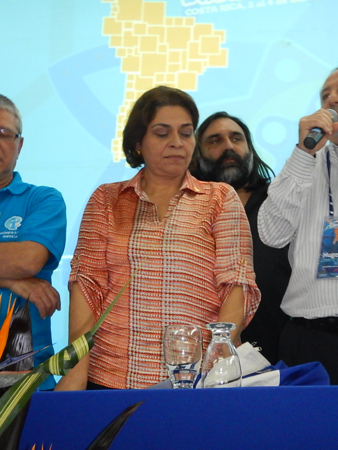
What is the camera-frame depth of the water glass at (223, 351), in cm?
195.0
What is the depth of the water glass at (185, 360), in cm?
196.0
